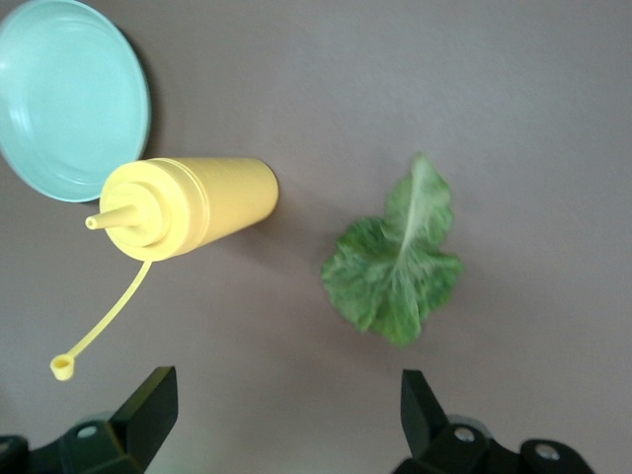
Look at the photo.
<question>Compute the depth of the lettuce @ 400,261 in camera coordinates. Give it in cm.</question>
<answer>Roughly 34.2 centimetres.</answer>
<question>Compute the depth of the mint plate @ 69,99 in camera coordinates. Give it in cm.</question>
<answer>Roughly 40.8 centimetres.</answer>
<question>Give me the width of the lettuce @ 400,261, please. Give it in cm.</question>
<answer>Roughly 14.2 centimetres.</answer>
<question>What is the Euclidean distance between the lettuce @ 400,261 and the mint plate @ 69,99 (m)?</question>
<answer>Roughly 0.388 metres.</answer>
